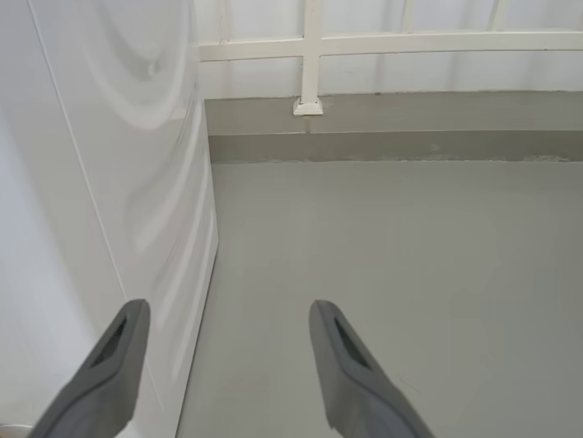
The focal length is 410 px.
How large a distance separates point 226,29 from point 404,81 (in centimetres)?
51.3

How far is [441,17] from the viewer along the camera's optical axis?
1118 mm

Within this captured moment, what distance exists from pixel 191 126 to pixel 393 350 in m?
0.417

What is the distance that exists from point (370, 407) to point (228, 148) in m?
1.011

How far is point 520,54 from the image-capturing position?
1.231 metres

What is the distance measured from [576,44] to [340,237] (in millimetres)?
736

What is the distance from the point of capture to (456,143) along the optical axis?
3.462ft

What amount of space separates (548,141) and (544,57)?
314 millimetres

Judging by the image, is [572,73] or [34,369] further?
[572,73]

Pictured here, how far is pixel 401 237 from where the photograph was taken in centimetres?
81.9

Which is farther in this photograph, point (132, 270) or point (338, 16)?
point (338, 16)

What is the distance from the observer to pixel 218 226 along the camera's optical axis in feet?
2.737

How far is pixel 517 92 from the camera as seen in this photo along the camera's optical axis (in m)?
1.266

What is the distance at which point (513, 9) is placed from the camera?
110.1 cm

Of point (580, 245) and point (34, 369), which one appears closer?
point (34, 369)

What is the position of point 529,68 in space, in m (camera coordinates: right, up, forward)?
(0.622, 0.391, 1.249)

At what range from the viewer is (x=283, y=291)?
679 millimetres

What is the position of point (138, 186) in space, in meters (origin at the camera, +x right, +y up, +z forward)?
(-0.127, 0.029, 0.327)

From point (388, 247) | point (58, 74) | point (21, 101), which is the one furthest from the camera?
point (388, 247)

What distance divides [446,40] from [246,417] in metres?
0.978

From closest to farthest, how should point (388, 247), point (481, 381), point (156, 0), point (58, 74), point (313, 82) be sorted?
point (58, 74) → point (156, 0) → point (481, 381) → point (388, 247) → point (313, 82)

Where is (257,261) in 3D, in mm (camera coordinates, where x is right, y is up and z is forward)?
(-64, -77, 743)

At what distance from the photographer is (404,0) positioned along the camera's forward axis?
1069mm
